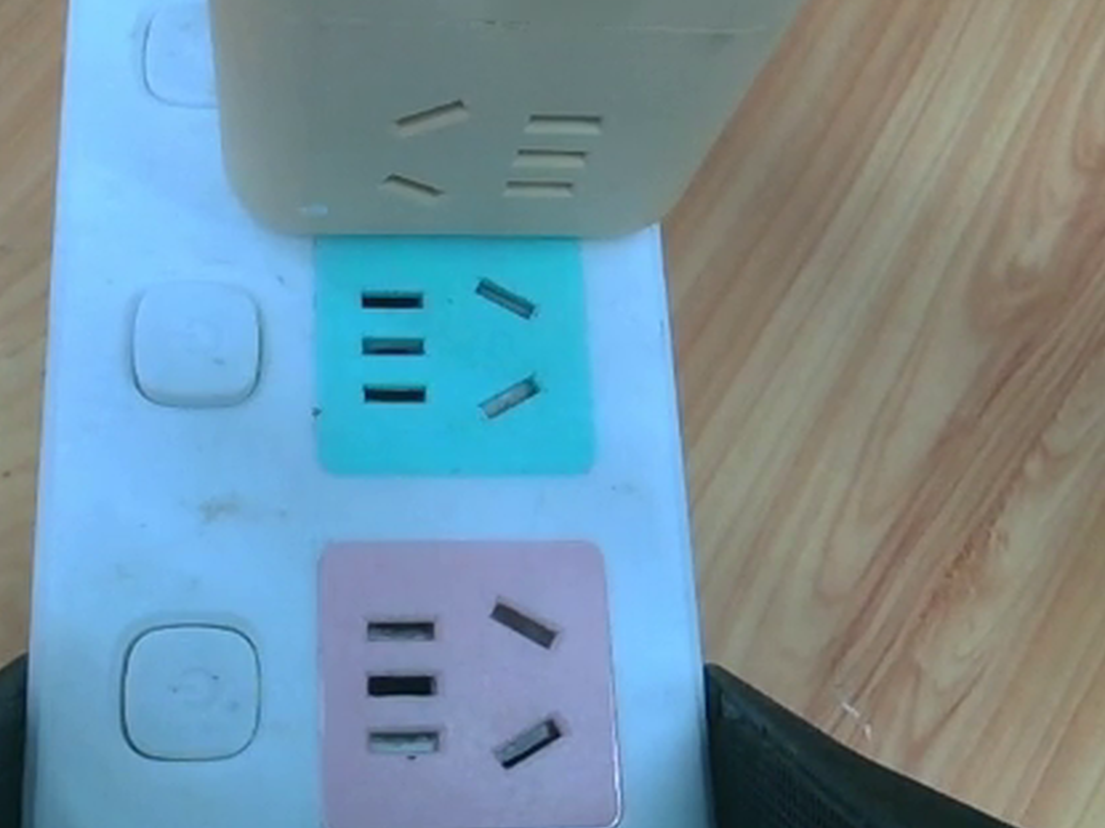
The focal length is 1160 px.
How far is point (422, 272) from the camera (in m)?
0.142
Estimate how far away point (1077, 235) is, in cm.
19.2
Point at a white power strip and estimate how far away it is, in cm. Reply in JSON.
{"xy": [121, 507], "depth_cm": 13.3}
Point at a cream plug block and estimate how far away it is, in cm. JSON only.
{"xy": [496, 54], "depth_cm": 11.0}
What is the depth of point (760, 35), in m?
0.108
